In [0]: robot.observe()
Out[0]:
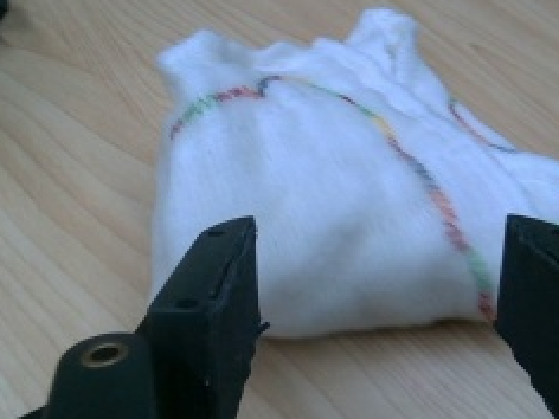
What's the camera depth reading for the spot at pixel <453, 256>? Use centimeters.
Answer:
14.2 centimeters
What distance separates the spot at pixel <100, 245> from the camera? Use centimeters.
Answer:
18.8 centimeters
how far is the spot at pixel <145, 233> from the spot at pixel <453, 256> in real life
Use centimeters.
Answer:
10.9 centimeters
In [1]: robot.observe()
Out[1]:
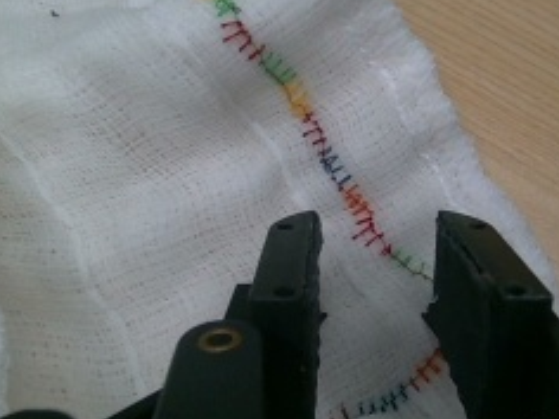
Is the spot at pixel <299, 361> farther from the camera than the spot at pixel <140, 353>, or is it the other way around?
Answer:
the spot at pixel <140, 353>
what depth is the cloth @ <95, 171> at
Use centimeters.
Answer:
10.7 centimeters
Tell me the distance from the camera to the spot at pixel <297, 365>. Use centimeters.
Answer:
7.0 centimeters
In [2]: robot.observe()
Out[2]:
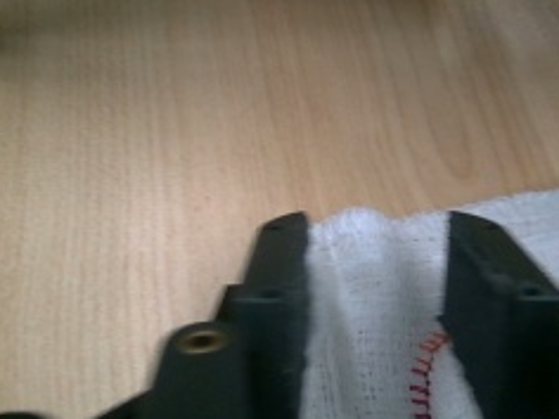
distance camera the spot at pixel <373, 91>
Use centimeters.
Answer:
14.0 centimeters
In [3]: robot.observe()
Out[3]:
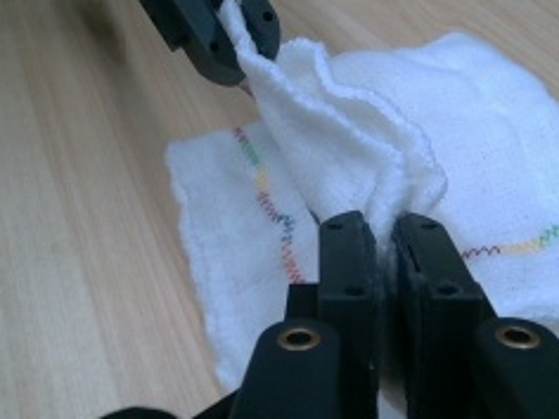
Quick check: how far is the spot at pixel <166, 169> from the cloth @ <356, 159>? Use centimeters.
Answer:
12.0 centimeters
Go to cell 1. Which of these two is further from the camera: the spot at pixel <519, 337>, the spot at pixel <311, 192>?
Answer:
the spot at pixel <311, 192>
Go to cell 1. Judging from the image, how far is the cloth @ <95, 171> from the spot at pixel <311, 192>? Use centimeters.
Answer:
4.3 centimeters
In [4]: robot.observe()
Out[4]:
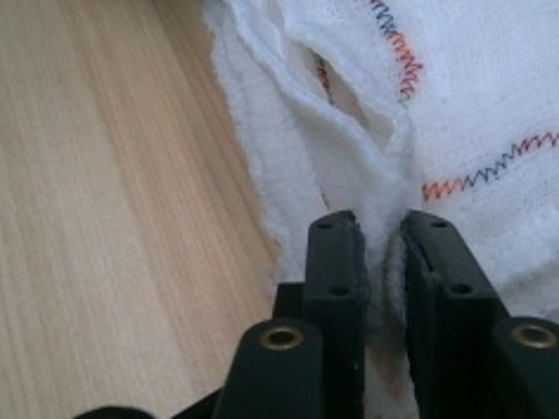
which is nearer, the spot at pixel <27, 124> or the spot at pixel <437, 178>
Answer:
the spot at pixel <437, 178>
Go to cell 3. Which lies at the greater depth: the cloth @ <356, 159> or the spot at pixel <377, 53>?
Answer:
the spot at pixel <377, 53>
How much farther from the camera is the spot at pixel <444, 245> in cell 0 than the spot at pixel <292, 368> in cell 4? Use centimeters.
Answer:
7.9 centimeters
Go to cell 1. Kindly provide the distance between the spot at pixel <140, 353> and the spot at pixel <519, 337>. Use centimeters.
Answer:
6.3 centimeters
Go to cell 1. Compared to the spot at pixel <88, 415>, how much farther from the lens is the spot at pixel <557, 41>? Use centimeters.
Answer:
5.3 centimeters
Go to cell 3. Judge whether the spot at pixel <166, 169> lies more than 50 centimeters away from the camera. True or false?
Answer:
false
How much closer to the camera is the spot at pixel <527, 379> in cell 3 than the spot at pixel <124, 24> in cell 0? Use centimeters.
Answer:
20.2 centimeters
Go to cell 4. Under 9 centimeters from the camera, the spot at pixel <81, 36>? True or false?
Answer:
false
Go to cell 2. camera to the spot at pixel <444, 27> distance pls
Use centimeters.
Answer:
15.0 centimeters
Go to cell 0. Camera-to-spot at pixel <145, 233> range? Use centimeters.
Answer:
19.1 centimeters
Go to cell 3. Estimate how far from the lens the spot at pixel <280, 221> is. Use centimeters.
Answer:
17.8 centimeters
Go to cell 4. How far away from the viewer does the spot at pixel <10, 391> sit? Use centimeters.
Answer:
12.0 centimeters
